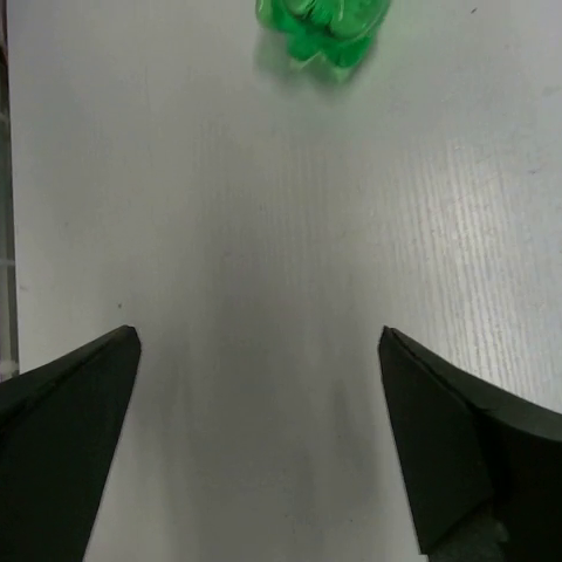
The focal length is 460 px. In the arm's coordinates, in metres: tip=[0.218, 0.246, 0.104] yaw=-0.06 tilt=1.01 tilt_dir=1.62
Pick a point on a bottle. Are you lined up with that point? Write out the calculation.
Bottle: pixel (333, 29)
Spot straight below the gripper: (295, 339)
Error right in the picture ~ 0.022 m
Error up in the picture ~ 0.143 m
Picture right, in the arm's axes = (cos(yaw), sin(yaw)) = (cos(-0.06), sin(-0.06)) = (0.998, -0.060)
Picture up, in the arm's axes = (-sin(yaw), cos(yaw)) = (0.060, 0.998)
Move = error right * picture right + error up * picture up = 0.022 * (0.998, -0.060) + 0.143 * (0.060, 0.998) = (0.031, 0.141) m
Goal = tip + move = (0.218, 0.246) + (0.031, 0.141) = (0.249, 0.387) m
Length of the move = sqrt(0.031**2 + 0.141**2) = 0.144 m
Lined up (within 0.02 m)? 0.144 >= 0.02, so no
